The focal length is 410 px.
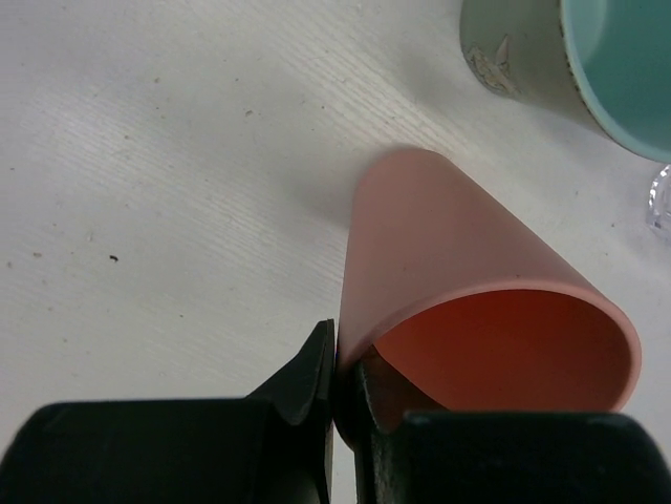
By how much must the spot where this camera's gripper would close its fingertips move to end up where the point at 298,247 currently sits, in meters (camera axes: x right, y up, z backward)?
(-0.024, 0.024, -0.082)

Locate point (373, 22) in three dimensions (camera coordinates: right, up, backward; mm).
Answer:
(14, 111, -193)

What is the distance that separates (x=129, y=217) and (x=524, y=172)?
216mm

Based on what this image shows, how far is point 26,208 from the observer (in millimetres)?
204

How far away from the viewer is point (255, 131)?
20.5 centimetres

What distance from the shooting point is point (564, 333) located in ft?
0.458

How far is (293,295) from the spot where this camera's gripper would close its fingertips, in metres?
0.098

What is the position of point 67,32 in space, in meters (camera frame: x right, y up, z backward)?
(-0.121, 0.099, -0.178)

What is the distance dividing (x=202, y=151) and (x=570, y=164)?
20.2cm

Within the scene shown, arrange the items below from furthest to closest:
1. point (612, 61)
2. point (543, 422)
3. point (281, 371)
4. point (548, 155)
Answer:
point (548, 155)
point (612, 61)
point (281, 371)
point (543, 422)

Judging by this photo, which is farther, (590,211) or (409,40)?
(590,211)

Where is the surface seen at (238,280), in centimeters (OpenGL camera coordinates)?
(-6.0, -1.3, -23.5)

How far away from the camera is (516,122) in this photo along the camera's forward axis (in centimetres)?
22.0

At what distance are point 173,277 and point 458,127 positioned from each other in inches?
6.90

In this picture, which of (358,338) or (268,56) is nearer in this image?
(358,338)

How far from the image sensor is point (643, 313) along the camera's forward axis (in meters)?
0.285

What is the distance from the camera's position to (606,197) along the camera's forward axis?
24.5 cm

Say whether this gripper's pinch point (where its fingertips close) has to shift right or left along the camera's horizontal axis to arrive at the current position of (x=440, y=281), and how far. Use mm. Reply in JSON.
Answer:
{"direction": "right", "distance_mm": 26}

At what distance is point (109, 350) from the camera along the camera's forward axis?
241mm

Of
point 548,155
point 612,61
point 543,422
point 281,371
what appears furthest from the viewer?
point 548,155

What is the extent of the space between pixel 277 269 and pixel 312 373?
152mm

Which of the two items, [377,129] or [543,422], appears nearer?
[543,422]

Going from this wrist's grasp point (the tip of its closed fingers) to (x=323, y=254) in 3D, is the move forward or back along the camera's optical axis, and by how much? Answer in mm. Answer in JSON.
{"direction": "forward", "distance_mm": 86}

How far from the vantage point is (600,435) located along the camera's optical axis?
0.105ft

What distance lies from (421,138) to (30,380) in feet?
0.873

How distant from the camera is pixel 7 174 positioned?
0.197 meters
